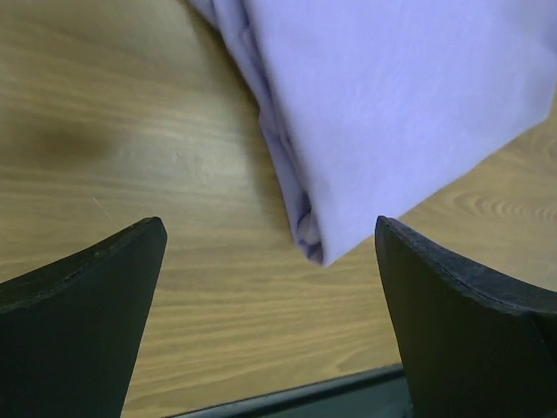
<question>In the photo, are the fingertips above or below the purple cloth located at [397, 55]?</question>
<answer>Below.</answer>
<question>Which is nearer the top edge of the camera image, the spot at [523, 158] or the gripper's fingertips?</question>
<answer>The spot at [523, 158].</answer>
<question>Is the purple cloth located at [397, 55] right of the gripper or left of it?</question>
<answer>Right.</answer>
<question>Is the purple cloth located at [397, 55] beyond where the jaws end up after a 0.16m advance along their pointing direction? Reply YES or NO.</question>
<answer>NO.</answer>
